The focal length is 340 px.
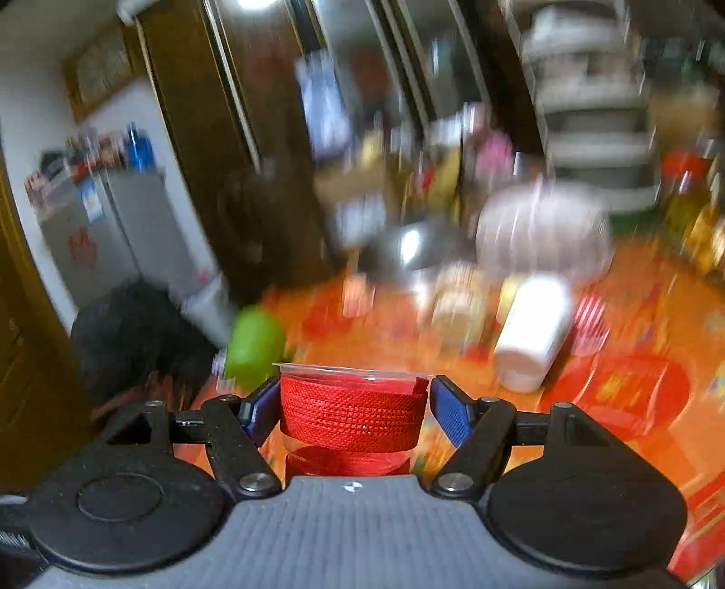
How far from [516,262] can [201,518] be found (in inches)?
17.96

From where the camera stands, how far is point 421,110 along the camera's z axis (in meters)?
1.09

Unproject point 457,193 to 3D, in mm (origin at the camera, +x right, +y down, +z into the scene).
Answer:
(225, -244, 709)

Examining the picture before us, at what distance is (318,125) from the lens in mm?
1047

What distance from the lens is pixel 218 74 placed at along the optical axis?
0.99m

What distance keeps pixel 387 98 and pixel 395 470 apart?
1.25 meters

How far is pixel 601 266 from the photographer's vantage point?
1.260 feet

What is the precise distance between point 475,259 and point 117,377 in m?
1.12

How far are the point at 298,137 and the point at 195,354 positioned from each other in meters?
0.85

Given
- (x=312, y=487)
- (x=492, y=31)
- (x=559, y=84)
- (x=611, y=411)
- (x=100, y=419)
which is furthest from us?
(x=492, y=31)

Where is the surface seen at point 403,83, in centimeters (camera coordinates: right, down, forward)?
(16.8, -80.2, 104.6)

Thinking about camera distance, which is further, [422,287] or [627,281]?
[422,287]

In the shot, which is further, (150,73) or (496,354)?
(150,73)

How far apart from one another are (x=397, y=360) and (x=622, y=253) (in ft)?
1.33

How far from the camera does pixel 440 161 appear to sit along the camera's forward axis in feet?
2.45

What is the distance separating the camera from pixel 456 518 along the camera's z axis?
0.05 meters

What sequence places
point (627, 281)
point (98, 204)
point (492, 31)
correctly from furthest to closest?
point (98, 204), point (492, 31), point (627, 281)

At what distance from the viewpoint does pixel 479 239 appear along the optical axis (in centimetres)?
49.1

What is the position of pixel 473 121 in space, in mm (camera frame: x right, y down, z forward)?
(260, -403, 645)

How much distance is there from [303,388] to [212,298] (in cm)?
127.3

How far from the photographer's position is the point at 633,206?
42.9 centimetres

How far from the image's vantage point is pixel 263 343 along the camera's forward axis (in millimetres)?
393

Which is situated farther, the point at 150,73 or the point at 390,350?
the point at 150,73
